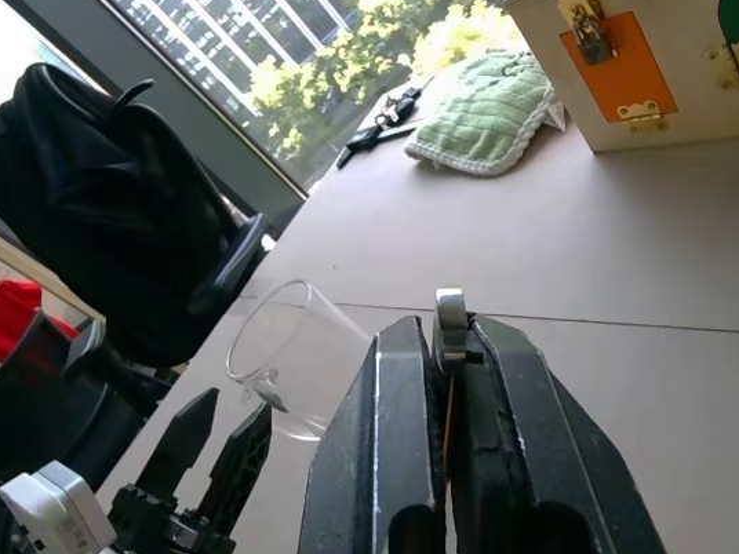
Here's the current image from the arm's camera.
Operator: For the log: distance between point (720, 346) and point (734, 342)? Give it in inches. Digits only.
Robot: 0.2
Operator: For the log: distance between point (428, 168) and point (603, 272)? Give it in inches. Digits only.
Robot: 11.1
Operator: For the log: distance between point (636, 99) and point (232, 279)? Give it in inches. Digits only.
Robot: 26.3
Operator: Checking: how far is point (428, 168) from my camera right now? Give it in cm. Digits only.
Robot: 57.4
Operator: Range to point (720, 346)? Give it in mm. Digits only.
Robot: 249
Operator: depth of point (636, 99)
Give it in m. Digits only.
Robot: 0.336
